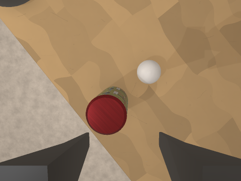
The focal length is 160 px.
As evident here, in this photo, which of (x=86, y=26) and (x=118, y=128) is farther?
(x=86, y=26)

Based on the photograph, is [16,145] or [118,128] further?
[16,145]

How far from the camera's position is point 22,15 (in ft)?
1.159

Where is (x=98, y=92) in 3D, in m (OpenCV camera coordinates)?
(-0.052, 0.005, 0.366)

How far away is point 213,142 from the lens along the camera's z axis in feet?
1.197

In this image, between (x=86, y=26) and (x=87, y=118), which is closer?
(x=87, y=118)

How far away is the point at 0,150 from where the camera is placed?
1.414 m

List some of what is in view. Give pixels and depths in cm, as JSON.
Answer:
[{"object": "can", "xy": [108, 111], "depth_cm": 24.4}, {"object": "ball", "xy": [148, 71], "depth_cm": 30.4}]

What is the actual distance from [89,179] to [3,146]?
0.822 metres

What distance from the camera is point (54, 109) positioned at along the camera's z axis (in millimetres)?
1329

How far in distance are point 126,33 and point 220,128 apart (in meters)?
0.303

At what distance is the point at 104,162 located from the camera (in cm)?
136.6

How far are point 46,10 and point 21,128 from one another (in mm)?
1337

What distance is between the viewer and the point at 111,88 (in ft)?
1.037

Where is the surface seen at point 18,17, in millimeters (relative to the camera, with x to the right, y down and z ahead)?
(-229, -164, 354)

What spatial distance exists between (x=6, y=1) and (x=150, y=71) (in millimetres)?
343

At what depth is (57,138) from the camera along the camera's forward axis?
1.363 m

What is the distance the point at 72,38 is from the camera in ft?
1.159
